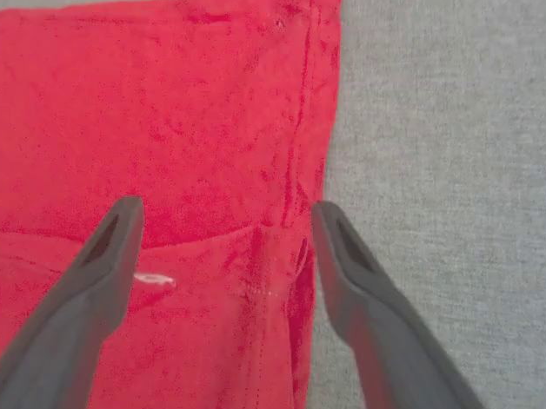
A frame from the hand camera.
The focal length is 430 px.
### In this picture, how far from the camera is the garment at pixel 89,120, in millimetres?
231 millimetres

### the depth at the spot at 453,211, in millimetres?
194 millimetres

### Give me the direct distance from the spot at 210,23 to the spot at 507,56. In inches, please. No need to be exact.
6 inches

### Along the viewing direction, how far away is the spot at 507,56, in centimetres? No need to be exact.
21 centimetres

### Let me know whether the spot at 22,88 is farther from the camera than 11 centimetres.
yes

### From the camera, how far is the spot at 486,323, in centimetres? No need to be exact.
18 centimetres

